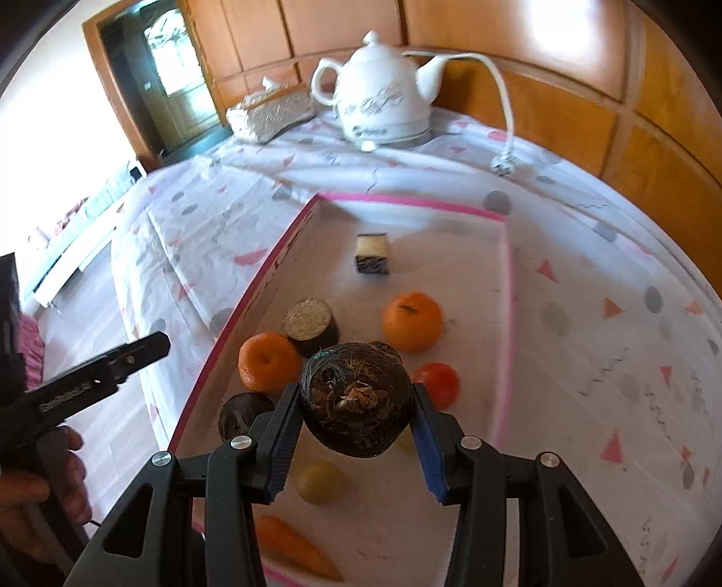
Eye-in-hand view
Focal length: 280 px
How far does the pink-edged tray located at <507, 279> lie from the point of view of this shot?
about 17.8cm

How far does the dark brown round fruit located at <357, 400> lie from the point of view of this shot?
about 9.5cm

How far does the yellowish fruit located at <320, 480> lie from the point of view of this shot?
about 12.9cm

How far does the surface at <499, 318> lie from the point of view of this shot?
about 18.6cm

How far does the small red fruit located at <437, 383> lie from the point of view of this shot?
about 14.7cm

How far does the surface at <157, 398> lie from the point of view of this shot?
about 21.0cm

